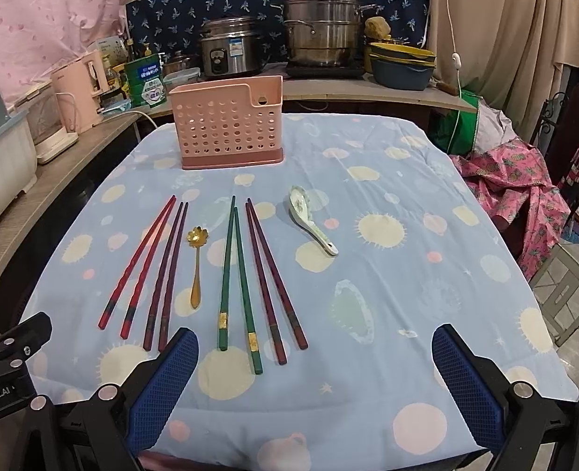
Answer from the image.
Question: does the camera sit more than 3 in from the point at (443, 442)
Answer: yes

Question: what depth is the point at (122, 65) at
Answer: I'd estimate 1.00 m.

